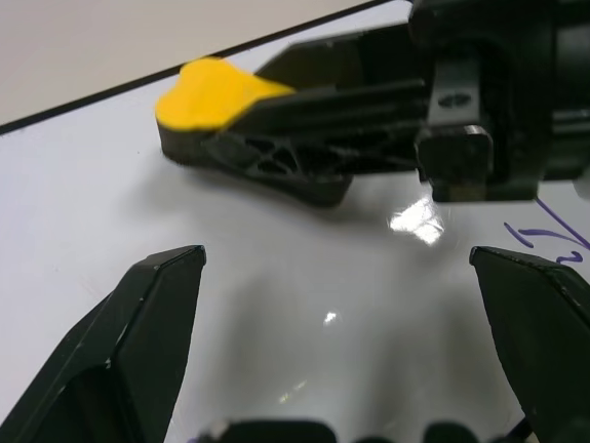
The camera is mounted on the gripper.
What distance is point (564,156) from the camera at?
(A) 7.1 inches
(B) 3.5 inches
(B)
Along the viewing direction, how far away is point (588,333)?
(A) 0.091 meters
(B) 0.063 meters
(B)
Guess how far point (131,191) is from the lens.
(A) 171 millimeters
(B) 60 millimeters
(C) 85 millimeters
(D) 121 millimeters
(A)
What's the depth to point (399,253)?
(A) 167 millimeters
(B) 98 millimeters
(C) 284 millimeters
(A)
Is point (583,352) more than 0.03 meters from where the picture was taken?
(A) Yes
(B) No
(A)
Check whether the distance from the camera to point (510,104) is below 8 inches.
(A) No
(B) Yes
(B)
